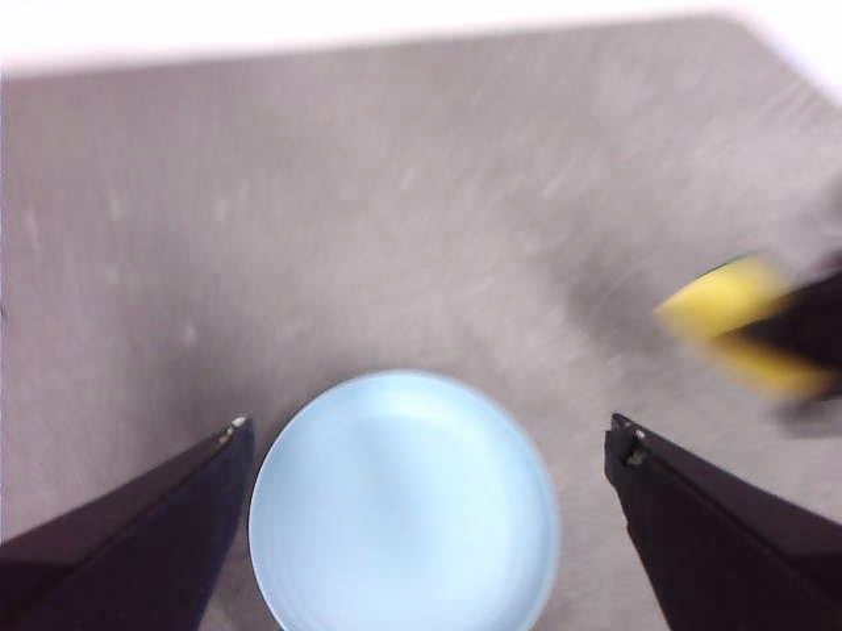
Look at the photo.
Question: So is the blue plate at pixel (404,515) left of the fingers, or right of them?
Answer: Left, no doubt.

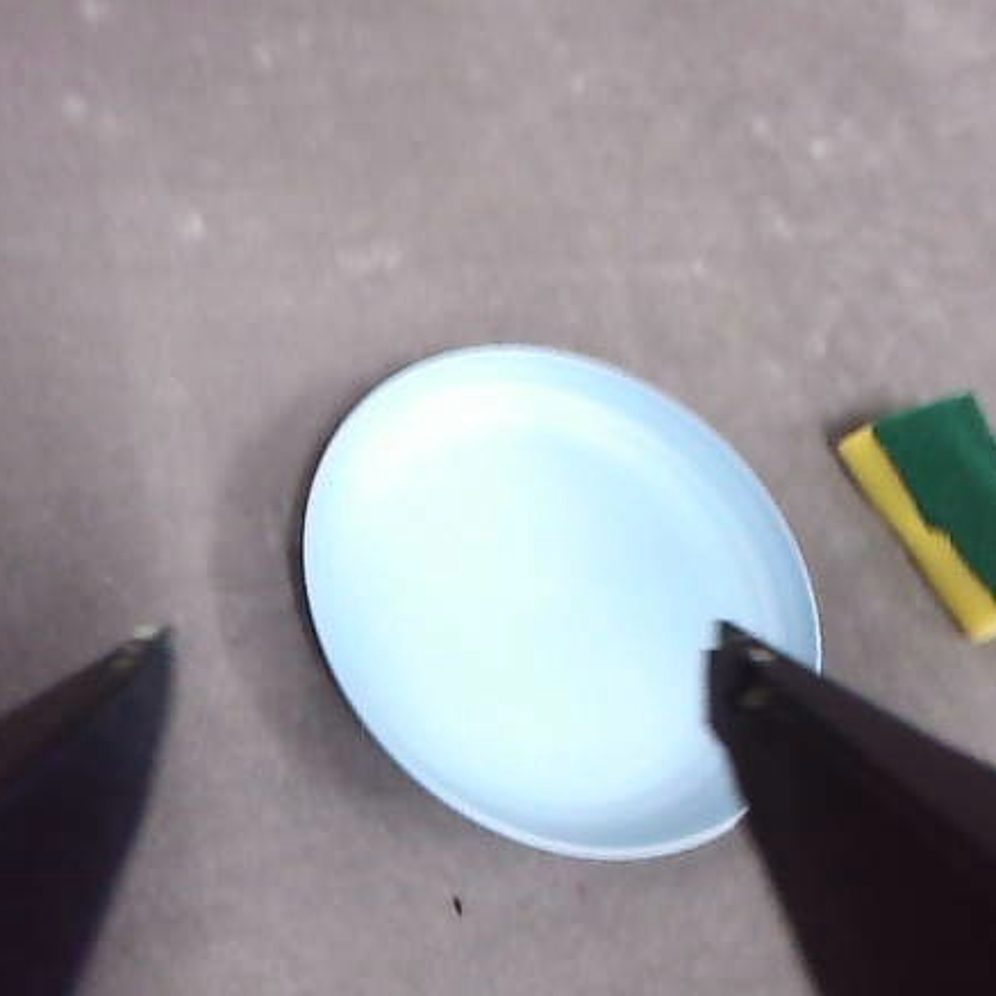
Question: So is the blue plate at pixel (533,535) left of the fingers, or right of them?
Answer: Right, no doubt.

